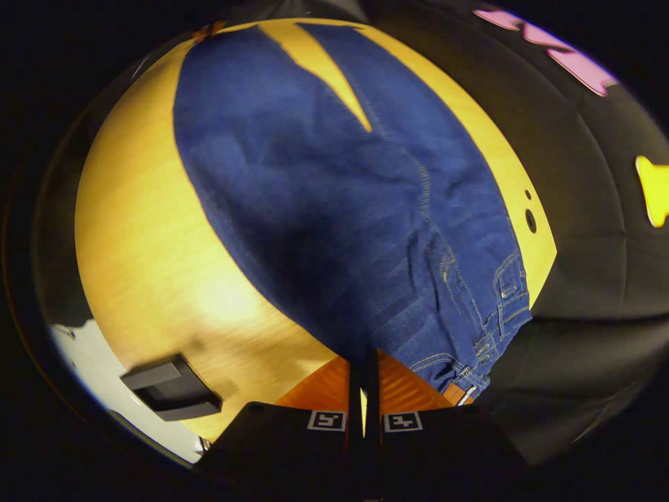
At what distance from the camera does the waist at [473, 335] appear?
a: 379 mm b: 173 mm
b
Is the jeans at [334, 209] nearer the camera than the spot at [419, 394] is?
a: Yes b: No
b
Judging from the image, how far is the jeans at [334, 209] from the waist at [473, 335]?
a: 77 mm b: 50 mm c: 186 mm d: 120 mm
c
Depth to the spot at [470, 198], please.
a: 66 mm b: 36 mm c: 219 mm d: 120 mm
c
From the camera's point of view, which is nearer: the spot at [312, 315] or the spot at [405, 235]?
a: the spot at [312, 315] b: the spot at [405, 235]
a
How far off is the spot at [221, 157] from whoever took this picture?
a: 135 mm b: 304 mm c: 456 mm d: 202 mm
a
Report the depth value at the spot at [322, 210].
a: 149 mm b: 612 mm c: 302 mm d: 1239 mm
a
